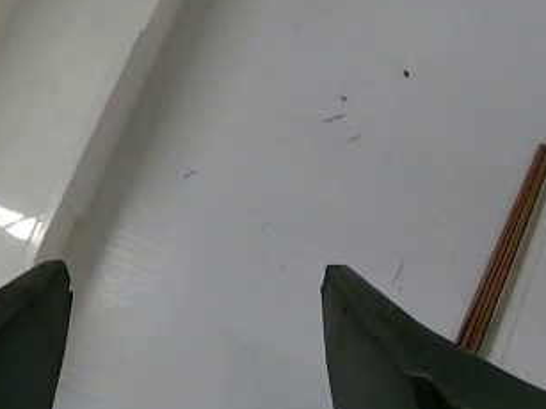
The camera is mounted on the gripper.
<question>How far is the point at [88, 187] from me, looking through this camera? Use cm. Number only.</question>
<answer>34.2</answer>
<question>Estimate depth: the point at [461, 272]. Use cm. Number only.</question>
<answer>35.5</answer>
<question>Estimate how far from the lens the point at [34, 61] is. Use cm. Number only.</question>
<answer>36.0</answer>
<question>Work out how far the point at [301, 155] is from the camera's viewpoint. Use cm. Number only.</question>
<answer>36.2</answer>
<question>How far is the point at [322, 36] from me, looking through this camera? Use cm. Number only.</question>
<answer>37.3</answer>
